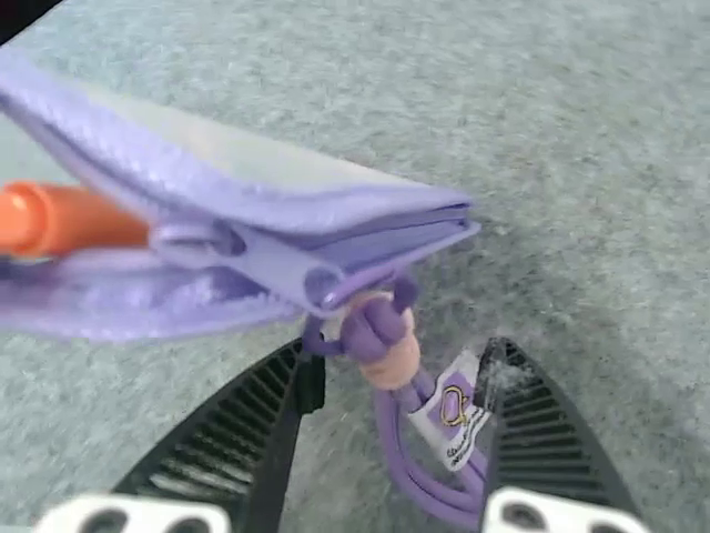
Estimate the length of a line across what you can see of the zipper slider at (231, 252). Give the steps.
True size: about 3.4 cm
Edges: (156, 225), (334, 290)
Apparent size = sqrt((334 - 156)^2 + (290 - 225)^2) = 189 px
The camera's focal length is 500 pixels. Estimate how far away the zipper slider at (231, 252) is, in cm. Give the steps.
Distance from the camera = focal length * true size / apparent size = 500 * 3.4 / 189 = 9.0 cm
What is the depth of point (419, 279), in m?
0.245
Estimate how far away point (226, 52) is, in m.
0.375
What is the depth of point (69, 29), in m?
0.446
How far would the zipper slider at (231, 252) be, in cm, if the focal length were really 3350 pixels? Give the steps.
Distance from the camera = focal length * true size / apparent size = 3350 * 3.4 / 189 = 60.3 cm
